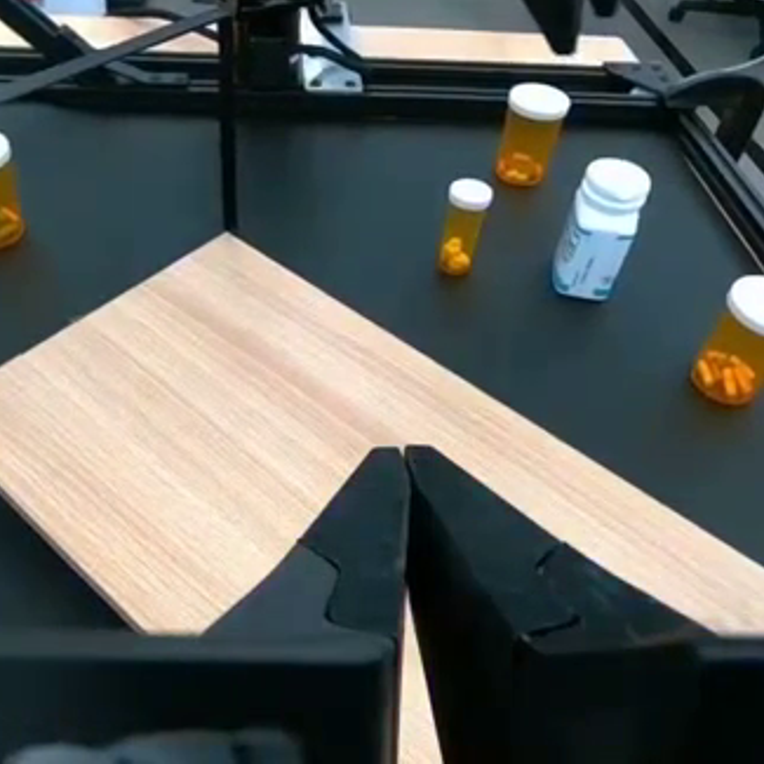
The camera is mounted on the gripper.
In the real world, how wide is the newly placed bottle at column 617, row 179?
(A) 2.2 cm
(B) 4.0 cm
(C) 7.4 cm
(B)
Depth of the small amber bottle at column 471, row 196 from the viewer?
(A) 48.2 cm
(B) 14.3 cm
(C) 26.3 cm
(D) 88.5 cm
(A)
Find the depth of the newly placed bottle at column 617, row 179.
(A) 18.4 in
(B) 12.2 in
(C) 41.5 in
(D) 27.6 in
(A)
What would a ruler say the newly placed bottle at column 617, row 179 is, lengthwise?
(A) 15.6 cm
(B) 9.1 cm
(B)
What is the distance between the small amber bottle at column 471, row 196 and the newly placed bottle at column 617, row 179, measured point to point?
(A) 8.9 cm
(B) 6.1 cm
(A)
